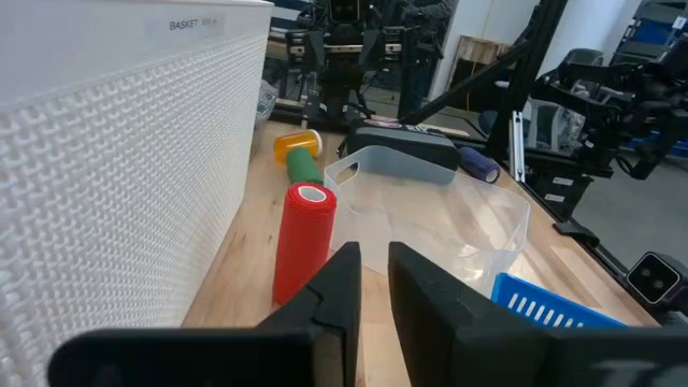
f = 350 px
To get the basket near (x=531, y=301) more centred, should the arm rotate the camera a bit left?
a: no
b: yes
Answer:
a
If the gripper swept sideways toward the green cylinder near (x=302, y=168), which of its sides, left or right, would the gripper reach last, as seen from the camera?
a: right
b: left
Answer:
b
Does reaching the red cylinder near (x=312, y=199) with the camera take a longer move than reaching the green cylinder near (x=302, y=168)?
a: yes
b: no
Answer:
b
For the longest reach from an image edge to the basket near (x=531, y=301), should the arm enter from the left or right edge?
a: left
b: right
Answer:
a
